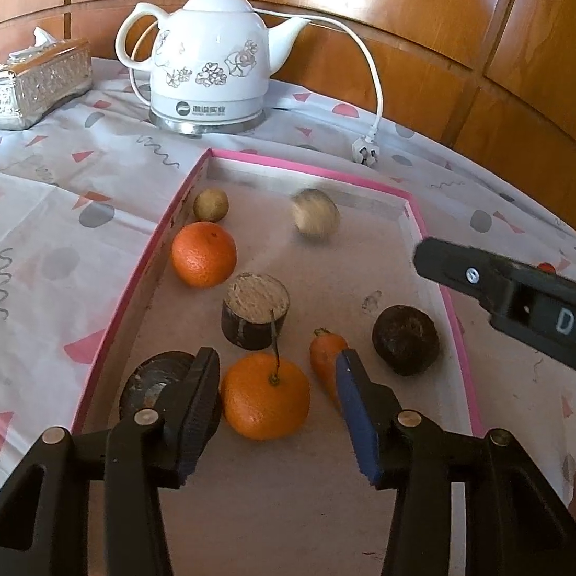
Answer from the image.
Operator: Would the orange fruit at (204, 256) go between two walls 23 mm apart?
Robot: No
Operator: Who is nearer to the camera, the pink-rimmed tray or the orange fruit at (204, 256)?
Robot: The pink-rimmed tray
